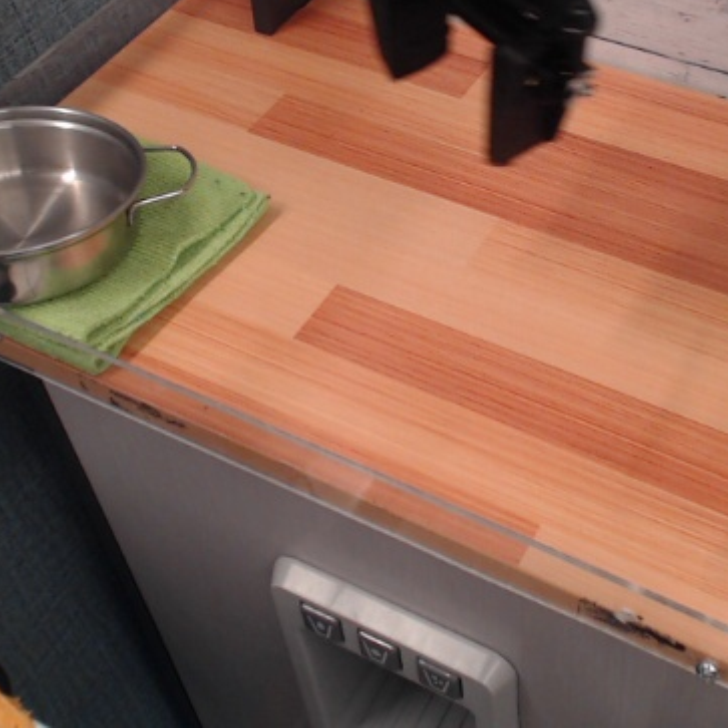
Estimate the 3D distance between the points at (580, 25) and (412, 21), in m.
0.090
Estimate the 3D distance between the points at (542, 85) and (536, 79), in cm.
0.5
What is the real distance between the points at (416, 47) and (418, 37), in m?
0.004
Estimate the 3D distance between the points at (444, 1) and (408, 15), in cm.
2.7
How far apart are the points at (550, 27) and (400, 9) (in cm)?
6.9
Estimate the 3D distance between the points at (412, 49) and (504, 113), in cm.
6.6
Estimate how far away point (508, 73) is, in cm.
35.5
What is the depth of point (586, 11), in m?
0.342
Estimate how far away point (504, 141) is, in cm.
37.8
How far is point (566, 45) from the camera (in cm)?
34.6
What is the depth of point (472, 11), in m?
0.373
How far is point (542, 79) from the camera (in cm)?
36.0
